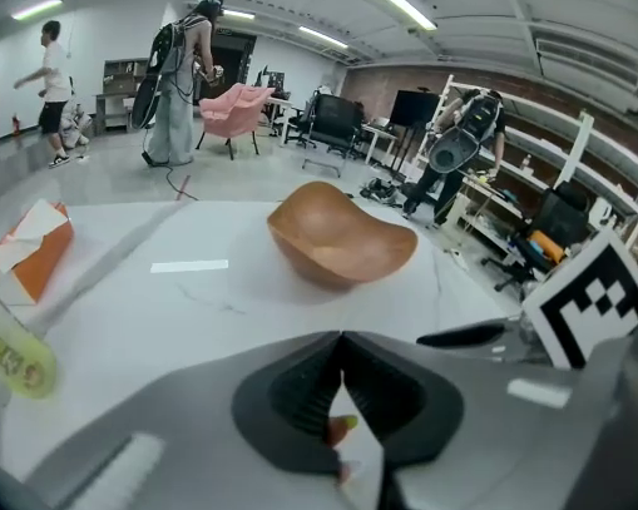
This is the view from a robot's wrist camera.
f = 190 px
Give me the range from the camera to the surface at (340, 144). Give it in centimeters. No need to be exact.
Measured from the camera, the surface at (340, 144) is 193cm away.
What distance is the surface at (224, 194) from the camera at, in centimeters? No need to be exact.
The range from the camera to the surface at (224, 194) is 126cm.
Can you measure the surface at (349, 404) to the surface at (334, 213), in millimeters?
Straight-line distance, the surface at (349, 404) to the surface at (334, 213): 306mm.
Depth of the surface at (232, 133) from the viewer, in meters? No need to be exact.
The depth of the surface at (232, 133) is 1.71m.
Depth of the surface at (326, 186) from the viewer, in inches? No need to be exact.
The surface at (326, 186) appears at a camera distance of 14in.
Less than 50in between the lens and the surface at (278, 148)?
no
